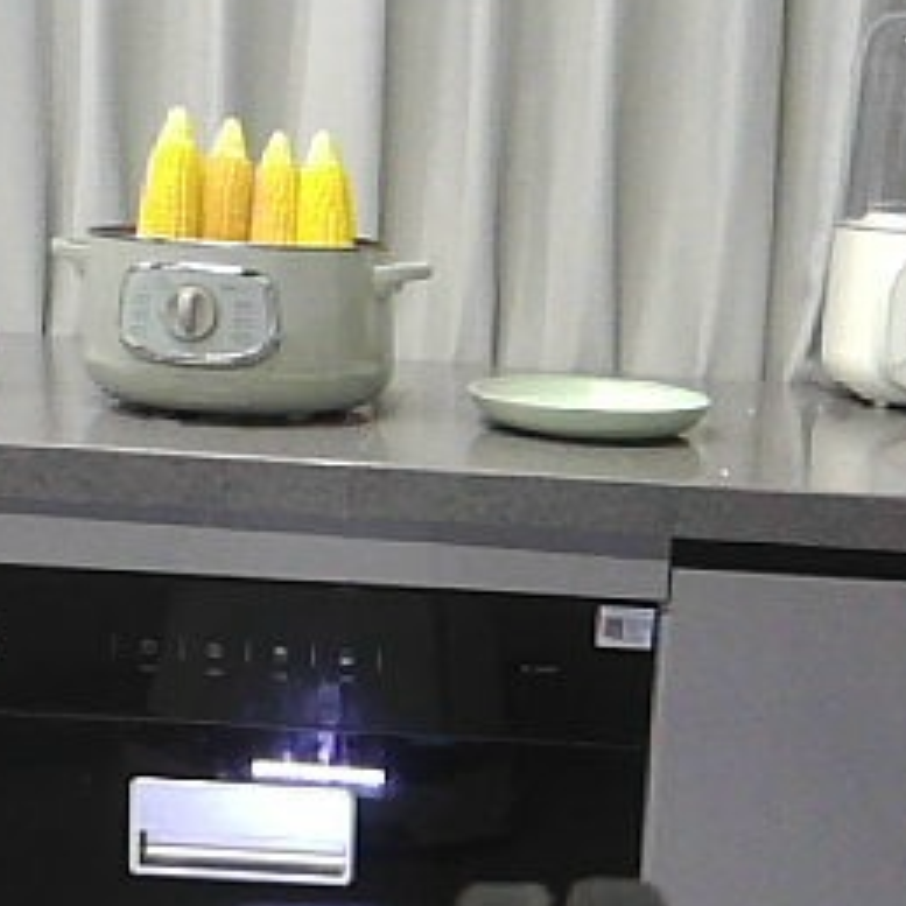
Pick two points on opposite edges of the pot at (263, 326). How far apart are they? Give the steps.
Actual size ≈ 23.3 cm
Endpoints: (81, 316), (388, 333)
Size in pixels = sqrt((388 - 81)^2 + (333 - 316)^2) = 307 px
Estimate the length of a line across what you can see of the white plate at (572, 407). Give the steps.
Actual size ≈ 17.7 cm
Endpoints: (480, 407), (708, 407)
Size in pixels = 708 - 480 = 228 px
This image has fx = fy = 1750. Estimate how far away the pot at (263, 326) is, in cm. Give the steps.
Distance from the camera = focal length * actual size / size in pixels = 1750 * 23.3 / 307 = 132.8 cm
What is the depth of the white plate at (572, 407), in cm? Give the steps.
Distance from the camera = focal length * actual size / size in pixels = 1750 * 17.7 / 228 = 135.9 cm
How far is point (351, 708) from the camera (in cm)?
126.2
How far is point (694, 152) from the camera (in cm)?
179.3
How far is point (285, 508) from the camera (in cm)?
121.1
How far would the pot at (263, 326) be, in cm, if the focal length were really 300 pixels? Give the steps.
Distance from the camera = focal length * actual size / size in pixels = 300 * 23.3 / 307 = 22.8 cm
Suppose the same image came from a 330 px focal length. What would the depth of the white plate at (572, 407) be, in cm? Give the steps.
Distance from the camera = focal length * actual size / size in pixels = 330 * 17.7 / 228 = 25.6 cm
